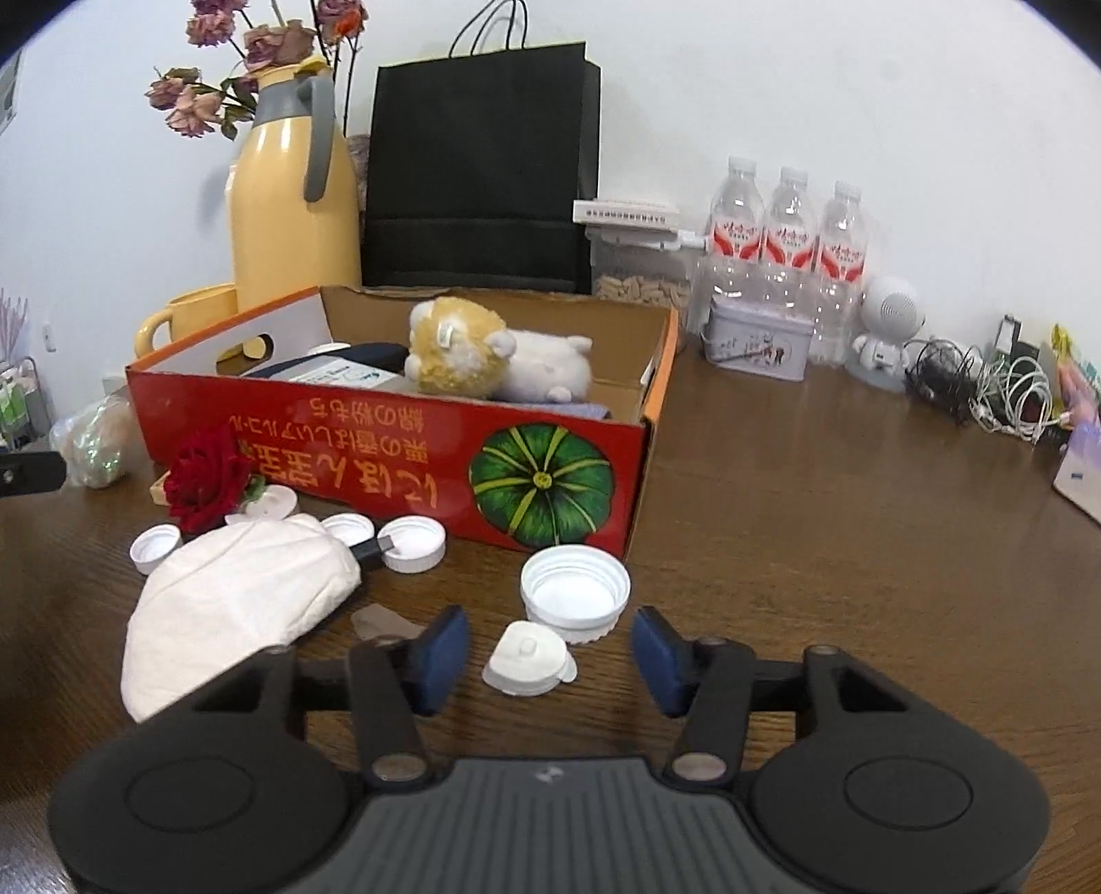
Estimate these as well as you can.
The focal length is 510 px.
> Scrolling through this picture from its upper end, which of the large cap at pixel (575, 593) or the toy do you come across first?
The toy
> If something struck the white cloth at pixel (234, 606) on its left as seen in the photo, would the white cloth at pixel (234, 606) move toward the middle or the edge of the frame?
The middle
